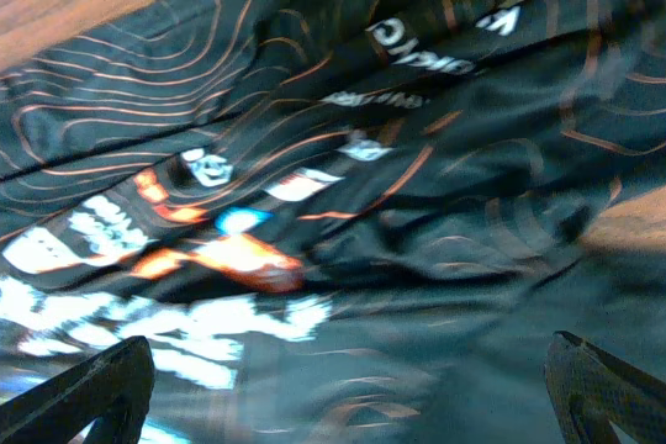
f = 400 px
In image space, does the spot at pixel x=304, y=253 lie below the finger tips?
no
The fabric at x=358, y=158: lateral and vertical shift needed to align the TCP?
0.6 cm to the right and 1.1 cm up
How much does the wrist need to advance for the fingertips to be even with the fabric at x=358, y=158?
14.1 cm
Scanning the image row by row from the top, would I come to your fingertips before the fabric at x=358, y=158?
no
